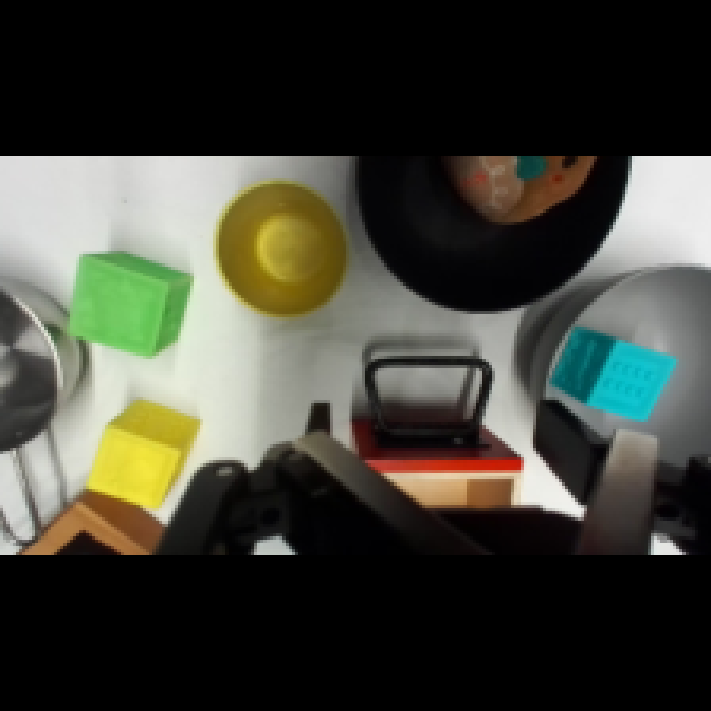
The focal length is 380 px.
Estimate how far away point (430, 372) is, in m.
0.347
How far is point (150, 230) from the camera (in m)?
0.299
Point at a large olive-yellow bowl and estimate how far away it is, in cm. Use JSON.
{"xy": [280, 249], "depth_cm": 30.5}
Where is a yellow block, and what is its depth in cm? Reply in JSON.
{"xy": [141, 452], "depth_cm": 29.0}
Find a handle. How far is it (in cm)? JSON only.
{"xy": [17, 455], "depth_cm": 30.1}
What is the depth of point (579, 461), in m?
0.120
